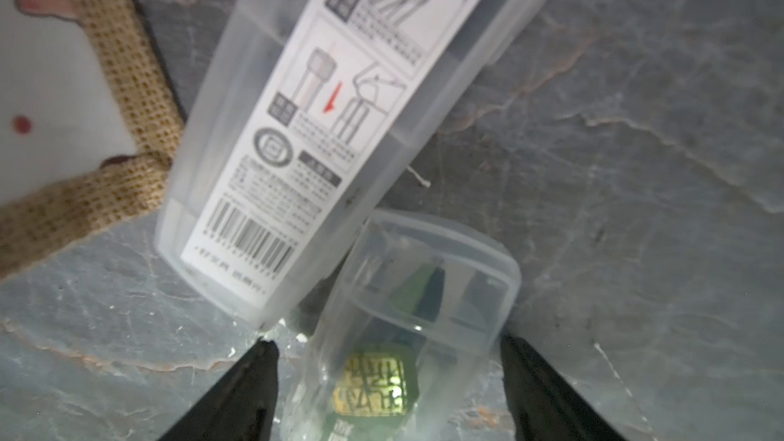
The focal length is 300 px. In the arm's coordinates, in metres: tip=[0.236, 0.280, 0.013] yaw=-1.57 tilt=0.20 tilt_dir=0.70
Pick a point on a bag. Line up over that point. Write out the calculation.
Bag: pixel (38, 77)
Where the gripper would land: (393, 355)
Gap right in the image ≈ -0.081 m
Gap up in the image ≈ 0.077 m
Image right, in the arm's axes = (cos(yaw), sin(yaw)) = (cos(-1.57), sin(-1.57)) = (0.001, -1.000)
Image up, in the arm's axes = (-sin(yaw), cos(yaw)) = (1.000, 0.001)
Move = gap right × image right + gap up × image up = -0.081 × (0.001, -1.000) + 0.077 × (1.000, 0.001) = (0.077, 0.081) m
Target = tip + move = (0.236, 0.280) + (0.077, 0.081) = (0.313, 0.361) m
Length of the move = √(0.077² + 0.081²) = 0.112 m
Lined up before the move (within 0.02 m)? 0.112 ≥ 0.02, so no
